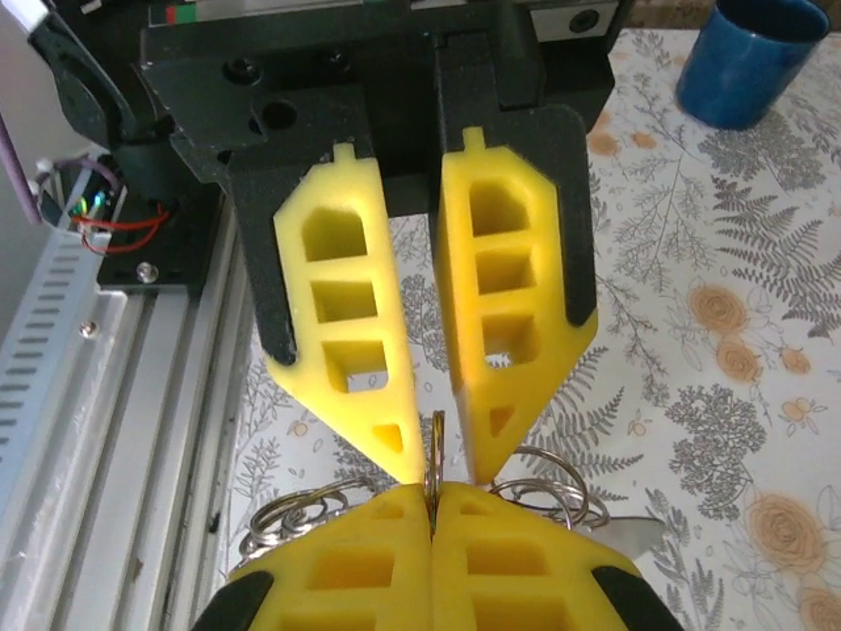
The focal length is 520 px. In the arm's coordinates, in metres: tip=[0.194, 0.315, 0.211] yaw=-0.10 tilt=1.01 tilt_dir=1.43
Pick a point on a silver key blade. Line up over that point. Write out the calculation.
Silver key blade: at (637, 535)
Spot straight below the gripper: (404, 597)
Offset right in the picture ≈ 0.128 m
Offset up in the picture ≈ 0.028 m
Picture right, in the arm's axes = (cos(yaw), sin(yaw)) = (cos(-0.10), sin(-0.10)) = (0.995, -0.100)
Picture up, in the arm's axes = (-sin(yaw), cos(yaw)) = (0.100, 0.995)
Move = offset right × picture right + offset up × picture up = 0.128 × (0.995, -0.100) + 0.028 × (0.100, 0.995) = (0.130, 0.015) m
Target = tip + move = (0.194, 0.315) + (0.130, 0.015) = (0.324, 0.330) m
Distance to move = √(0.130² + 0.015²) = 0.131 m
Already lined up (within 0.02 m)? 0.131 ≥ 0.02, so no
